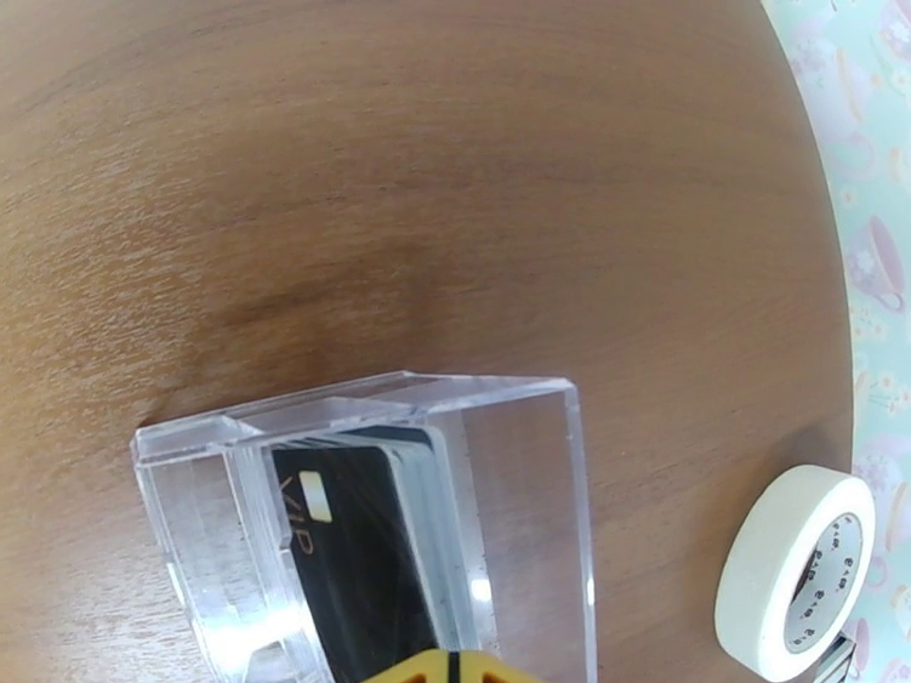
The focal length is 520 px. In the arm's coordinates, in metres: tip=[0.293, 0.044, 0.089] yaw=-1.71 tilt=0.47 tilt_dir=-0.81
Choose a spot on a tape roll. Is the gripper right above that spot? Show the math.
Tape roll: at (757, 571)
Going straight down, the gripper lands at: (403, 528)
Offset right in the image ≈ 0.155 m
Offset up in the image ≈ -0.040 m
Image right, in the arm's axes = (cos(yaw), sin(yaw)) = (cos(-1.71), sin(-1.71)) = (-0.139, -0.990)
Image up, in the arm's axes = (-sin(yaw), cos(yaw)) = (0.990, -0.139)
Move = offset right × image right + offset up × image up = 0.155 × (-0.139, -0.990) + (-0.040) × (0.990, -0.139) = (-0.061, -0.148) m
Goal = tip + move = (0.293, 0.044) + (-0.061, -0.148) = (0.232, -0.104) m
Distance to move = √((-0.061)² + (-0.148)²) = 0.160 m
Lined up (within 0.02 m)? 0.160 ≥ 0.02, so no
